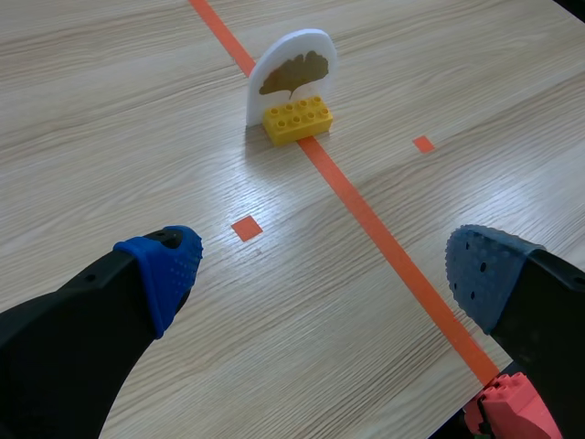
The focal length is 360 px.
From the viewpoint, point column 417, row 150 is farther than point column 379, row 370 by approximately 112 mm.
Seen from the camera, point column 410, row 123 lies at a depth of 403 mm.
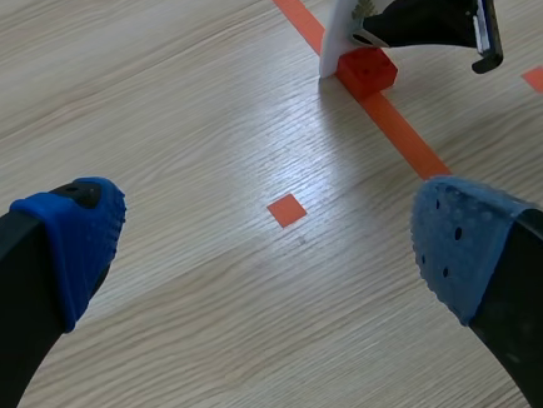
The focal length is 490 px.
From the viewpoint, point column 51, row 38 is farther than point column 184, row 195 by approximately 77 mm.
Seen from the camera, point column 260, row 392 lies at a depth of 294 mm.
